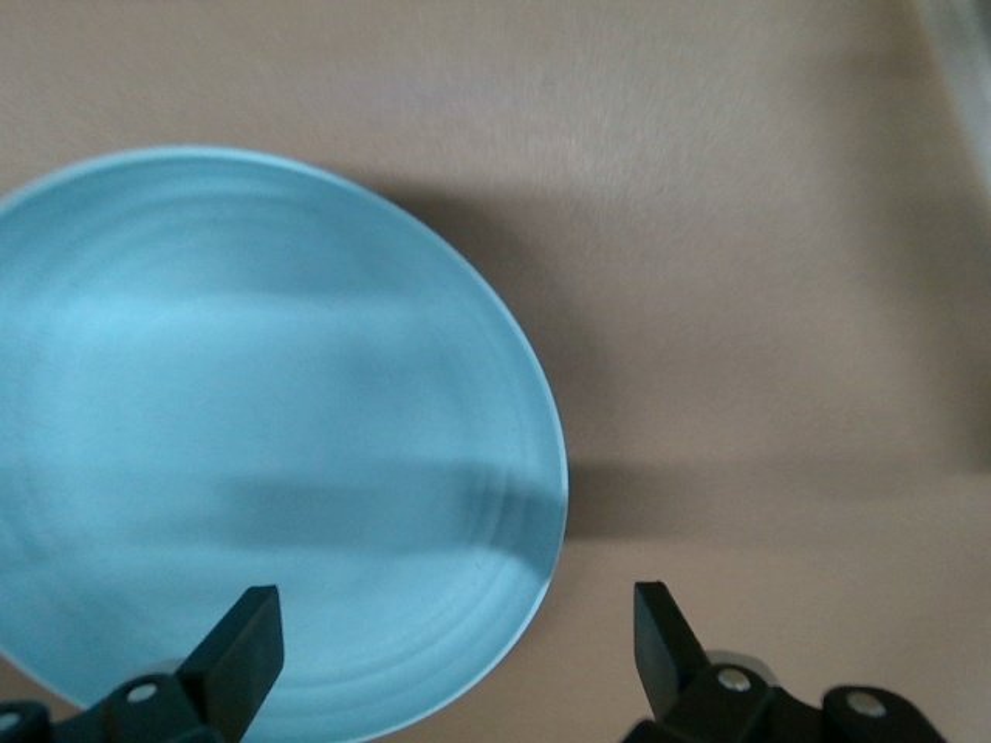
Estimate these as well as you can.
Along the gripper's axis, how far is the light blue plate at pixel (x=264, y=383) ahead of the jaws?
(a) 4.0cm
(b) 2.8cm
(c) 7.8cm
(d) 5.6cm
a
Must the jaws be moved left so they line up with the light blue plate at pixel (x=264, y=383)?
(a) No
(b) Yes
b
tell me up or down in the wrist image to point at the light blue plate at pixel (x=264, y=383)
(a) down
(b) up
b
